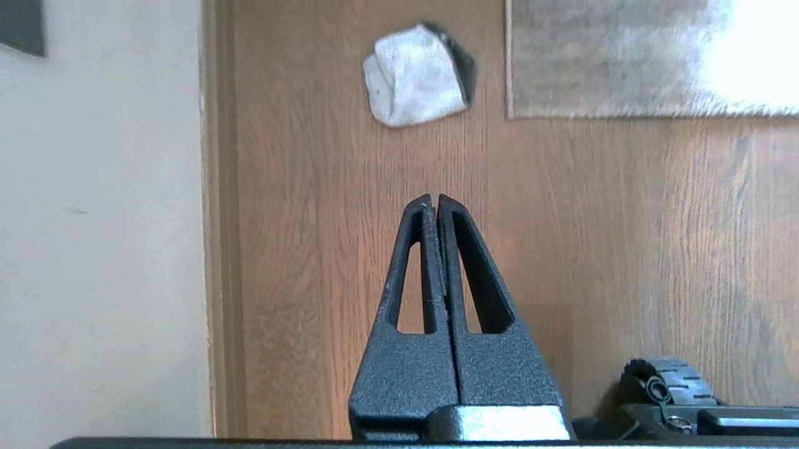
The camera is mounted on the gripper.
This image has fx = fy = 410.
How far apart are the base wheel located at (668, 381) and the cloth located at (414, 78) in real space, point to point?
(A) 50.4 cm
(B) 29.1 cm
(A) 50.4 cm
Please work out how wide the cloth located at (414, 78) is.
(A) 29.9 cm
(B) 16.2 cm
(B) 16.2 cm
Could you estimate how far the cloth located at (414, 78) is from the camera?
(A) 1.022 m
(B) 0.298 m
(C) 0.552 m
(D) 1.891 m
(C) 0.552 m
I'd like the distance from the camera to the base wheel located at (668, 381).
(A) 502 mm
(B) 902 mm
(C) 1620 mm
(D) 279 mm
(A) 502 mm
